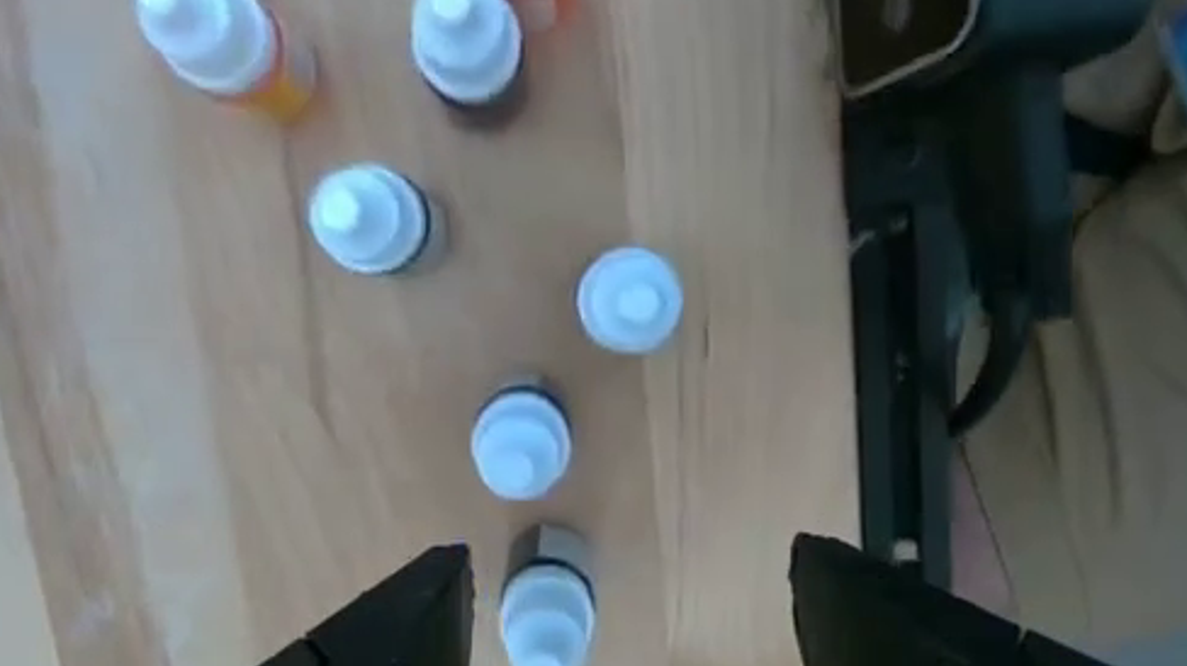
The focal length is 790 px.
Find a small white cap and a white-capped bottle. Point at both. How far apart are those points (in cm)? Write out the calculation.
Small white cap: pixel (631, 288), depth ≈ 11.9 cm
White-capped bottle: pixel (468, 40), depth ≈ 11.7 cm
Gap across the image ≈ 4.4 cm
Depth gap = 11.9 - 11.7 = 0.2 cm
Straight-line distance = sqrt(gap across the image^2 + depth gap^2) = sqrt(4.4^2 + 0.2^2) = 4.4 cm
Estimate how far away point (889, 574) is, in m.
0.091
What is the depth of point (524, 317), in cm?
16.6
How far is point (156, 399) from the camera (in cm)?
16.9
